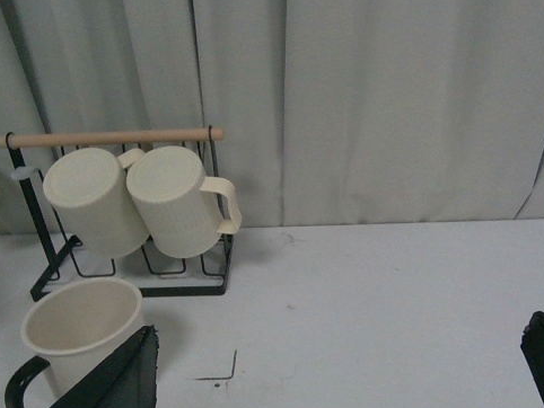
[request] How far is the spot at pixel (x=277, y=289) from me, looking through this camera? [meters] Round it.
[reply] 0.52 m
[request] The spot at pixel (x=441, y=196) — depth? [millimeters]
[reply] 611 mm
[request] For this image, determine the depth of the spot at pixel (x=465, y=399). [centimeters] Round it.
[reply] 38 cm
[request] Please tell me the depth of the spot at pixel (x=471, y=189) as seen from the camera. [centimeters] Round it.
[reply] 60 cm
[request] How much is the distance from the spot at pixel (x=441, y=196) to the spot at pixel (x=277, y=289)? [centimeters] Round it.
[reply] 27 cm
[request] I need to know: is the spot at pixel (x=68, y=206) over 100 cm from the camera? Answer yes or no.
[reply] No
